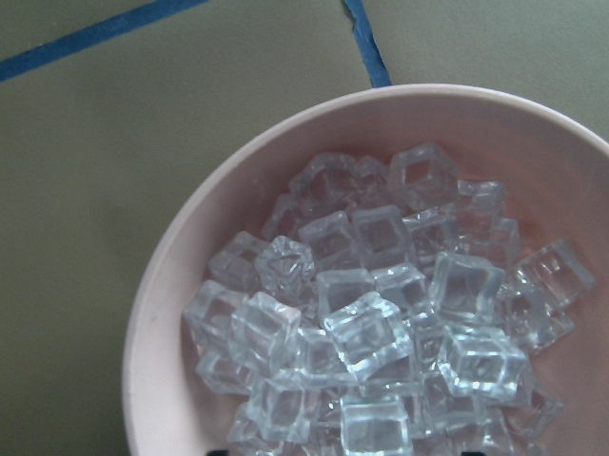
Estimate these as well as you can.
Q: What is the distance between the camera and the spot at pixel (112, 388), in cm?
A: about 24.4 cm
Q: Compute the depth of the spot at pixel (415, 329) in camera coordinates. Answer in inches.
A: about 7.0 in
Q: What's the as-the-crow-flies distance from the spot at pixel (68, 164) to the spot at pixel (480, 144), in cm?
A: about 20.8 cm
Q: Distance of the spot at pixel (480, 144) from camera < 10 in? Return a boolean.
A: true
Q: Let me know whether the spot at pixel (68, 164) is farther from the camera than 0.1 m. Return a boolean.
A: true
